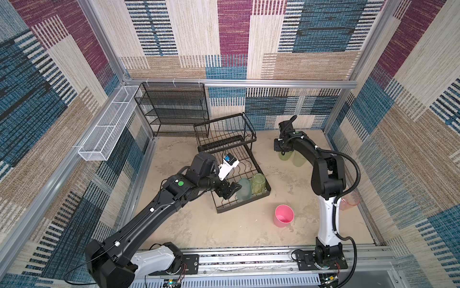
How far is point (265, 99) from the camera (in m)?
1.093
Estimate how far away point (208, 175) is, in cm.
57.6
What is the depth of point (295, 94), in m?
1.068
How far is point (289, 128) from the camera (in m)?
0.849
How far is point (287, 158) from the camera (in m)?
1.087
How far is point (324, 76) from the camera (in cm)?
98.3
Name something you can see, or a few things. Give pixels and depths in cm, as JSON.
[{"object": "bright green translucent cup", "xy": [258, 179], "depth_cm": 89.1}]
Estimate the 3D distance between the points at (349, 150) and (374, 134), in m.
0.204
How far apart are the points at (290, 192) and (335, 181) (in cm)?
37.5
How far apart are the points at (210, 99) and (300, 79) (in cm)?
51.2
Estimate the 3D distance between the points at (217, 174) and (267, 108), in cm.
67.3
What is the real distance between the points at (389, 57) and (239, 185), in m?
0.816
